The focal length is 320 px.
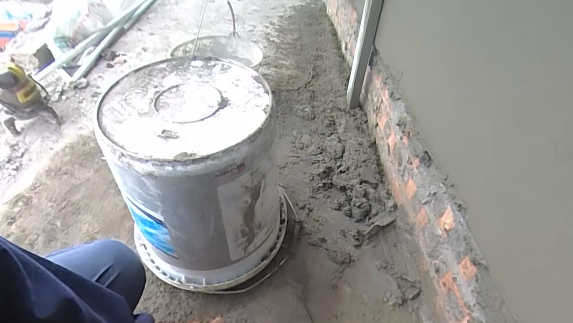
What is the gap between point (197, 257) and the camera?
545 mm

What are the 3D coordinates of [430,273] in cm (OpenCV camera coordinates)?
(27.0, 20.9, 60.2)

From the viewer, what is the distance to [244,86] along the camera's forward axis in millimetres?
520

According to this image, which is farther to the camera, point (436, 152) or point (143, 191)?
point (436, 152)

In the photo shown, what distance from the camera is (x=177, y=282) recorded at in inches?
23.97

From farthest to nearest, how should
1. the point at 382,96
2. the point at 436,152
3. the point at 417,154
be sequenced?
the point at 382,96
the point at 417,154
the point at 436,152

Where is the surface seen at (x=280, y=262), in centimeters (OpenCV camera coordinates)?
(-1.3, 21.4, 67.9)

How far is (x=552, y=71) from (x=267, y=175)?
46.5cm

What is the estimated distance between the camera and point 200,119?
45.9 centimetres

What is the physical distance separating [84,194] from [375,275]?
717 millimetres

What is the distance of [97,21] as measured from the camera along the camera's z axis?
136.8cm

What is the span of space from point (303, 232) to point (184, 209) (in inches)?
13.74

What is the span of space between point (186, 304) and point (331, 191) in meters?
0.411

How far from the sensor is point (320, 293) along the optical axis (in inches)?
25.28

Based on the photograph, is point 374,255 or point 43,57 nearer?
point 374,255

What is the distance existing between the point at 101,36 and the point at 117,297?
51.10 inches

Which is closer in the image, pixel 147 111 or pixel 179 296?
pixel 147 111

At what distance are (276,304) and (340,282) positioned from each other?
0.462 ft

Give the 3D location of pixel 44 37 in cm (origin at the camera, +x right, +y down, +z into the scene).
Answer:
(-93.6, -47.7, 124.2)

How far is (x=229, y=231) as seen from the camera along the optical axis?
0.518 m

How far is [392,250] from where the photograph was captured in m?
0.702

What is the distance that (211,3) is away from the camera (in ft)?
5.857

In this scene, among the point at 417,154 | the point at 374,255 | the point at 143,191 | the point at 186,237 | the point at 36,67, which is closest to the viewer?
the point at 143,191
